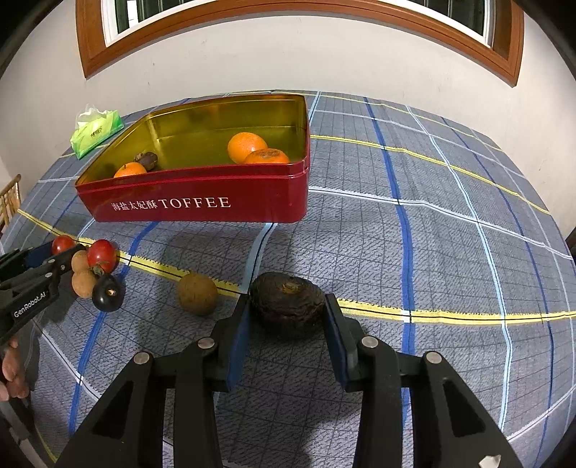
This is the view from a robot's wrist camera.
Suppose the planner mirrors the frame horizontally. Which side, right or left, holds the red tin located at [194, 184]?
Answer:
Right
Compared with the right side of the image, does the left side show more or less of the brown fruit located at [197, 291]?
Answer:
More
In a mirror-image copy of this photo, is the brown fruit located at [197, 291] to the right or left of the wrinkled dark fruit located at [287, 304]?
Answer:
Right
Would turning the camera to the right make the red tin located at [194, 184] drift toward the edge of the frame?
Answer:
Yes
